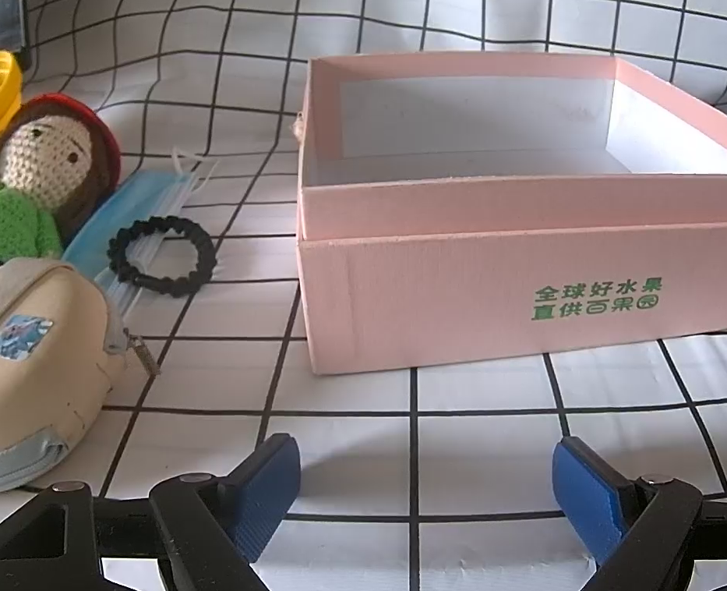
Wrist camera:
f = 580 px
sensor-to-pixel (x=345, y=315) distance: 18 centimetres
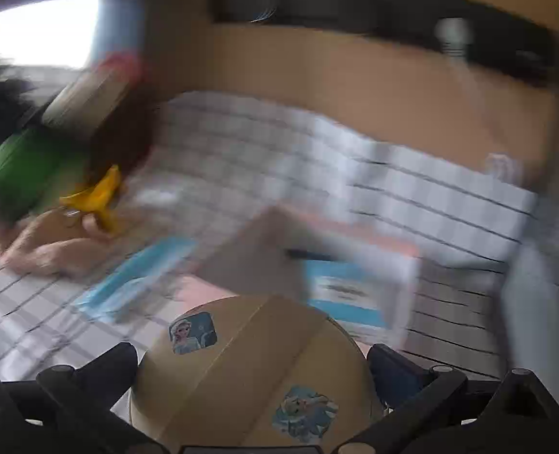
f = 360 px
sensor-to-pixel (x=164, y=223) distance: 53 centimetres
